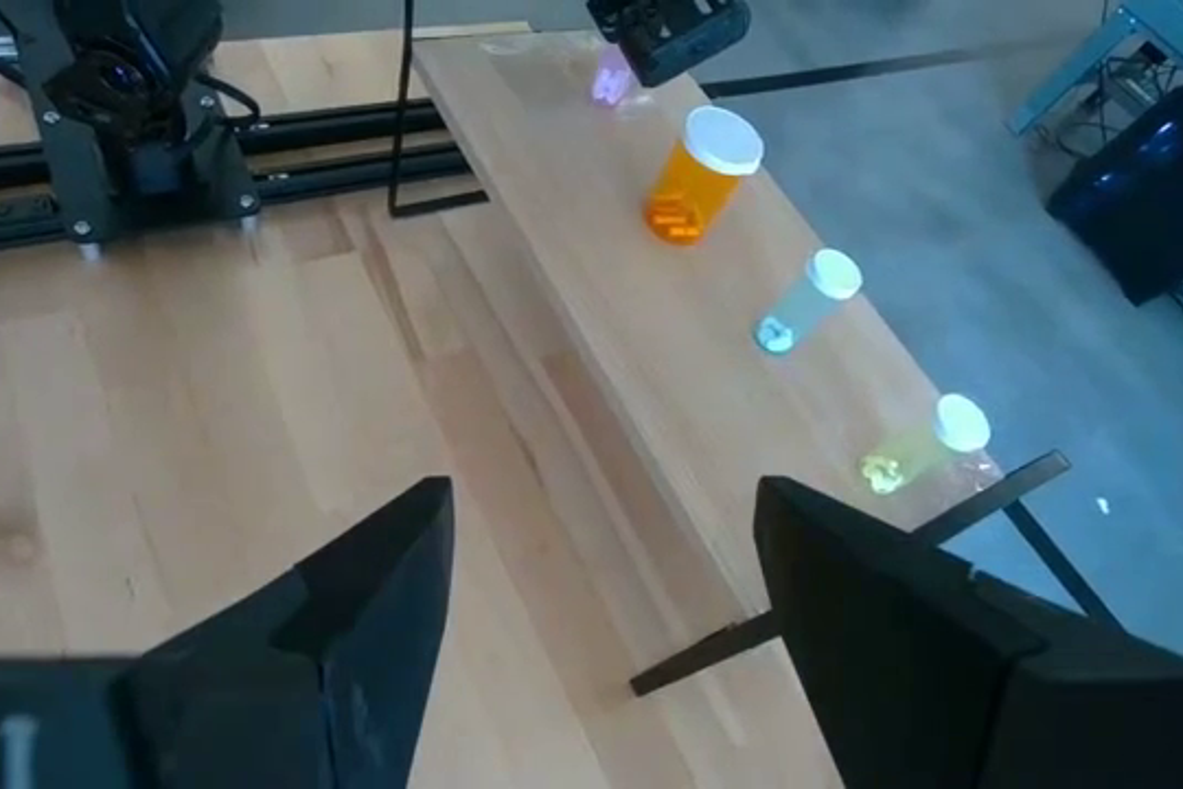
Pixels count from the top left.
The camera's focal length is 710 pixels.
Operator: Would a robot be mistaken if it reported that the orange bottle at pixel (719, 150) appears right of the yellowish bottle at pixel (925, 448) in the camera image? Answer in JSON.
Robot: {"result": "yes"}
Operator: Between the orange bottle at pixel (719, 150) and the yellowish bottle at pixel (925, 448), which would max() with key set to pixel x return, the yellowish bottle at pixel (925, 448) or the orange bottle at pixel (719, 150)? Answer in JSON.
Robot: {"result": "the yellowish bottle"}
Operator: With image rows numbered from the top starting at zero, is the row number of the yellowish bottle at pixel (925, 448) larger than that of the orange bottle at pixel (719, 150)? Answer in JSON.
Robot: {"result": "yes"}
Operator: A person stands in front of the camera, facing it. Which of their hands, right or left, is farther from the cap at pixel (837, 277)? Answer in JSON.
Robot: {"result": "right"}
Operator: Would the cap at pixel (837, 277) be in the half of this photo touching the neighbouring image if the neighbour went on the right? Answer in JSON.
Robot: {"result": "yes"}
